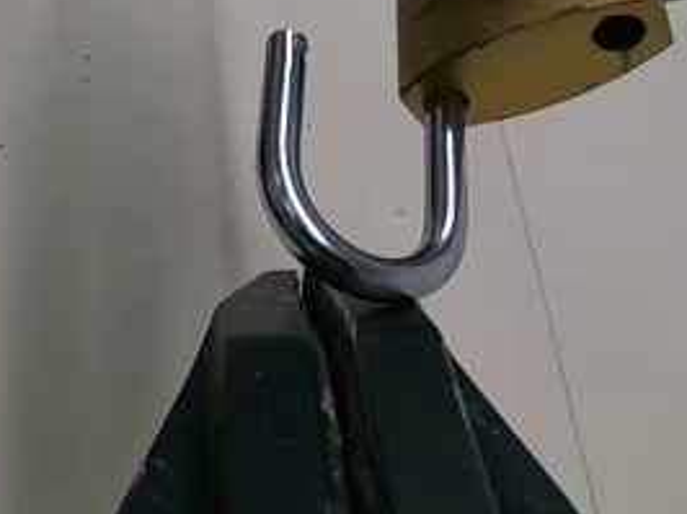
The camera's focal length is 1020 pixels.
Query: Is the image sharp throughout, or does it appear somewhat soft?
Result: The image appears somewhat soft, with limited fine detail.
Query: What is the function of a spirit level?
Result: A spirit level is used to check whether a surface is horizontal or vertical.
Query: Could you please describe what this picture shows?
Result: An open padlock with a gold-coloured body and a shiny silver shackle is seen close to the tips of dark gripper jaws, against a plain pale grey background.
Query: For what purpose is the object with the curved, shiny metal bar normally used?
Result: Locking or securing things
Query: How far away does the silvery shackle at (380,275) sit from the point where this was shot?
Result: 0.08 m.
